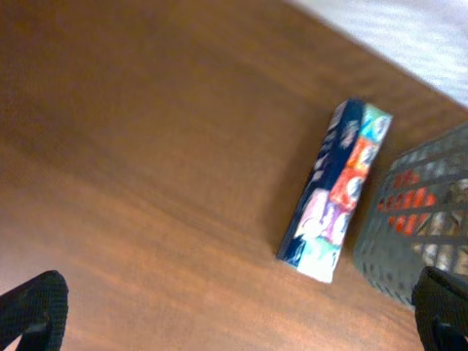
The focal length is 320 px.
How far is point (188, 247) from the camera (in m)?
0.445
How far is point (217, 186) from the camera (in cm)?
46.6
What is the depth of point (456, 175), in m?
0.336
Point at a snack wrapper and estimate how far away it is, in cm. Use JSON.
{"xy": [311, 244], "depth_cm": 42.4}
